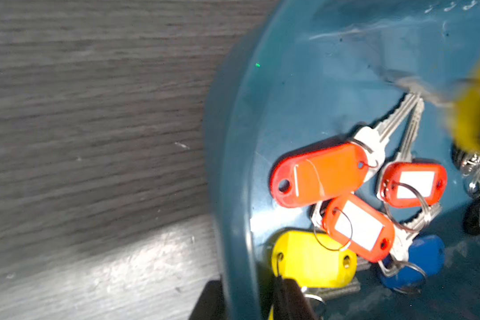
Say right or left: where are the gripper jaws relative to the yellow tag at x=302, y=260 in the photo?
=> left
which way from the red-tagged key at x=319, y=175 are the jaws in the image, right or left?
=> left
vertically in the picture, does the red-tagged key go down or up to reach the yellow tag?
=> down
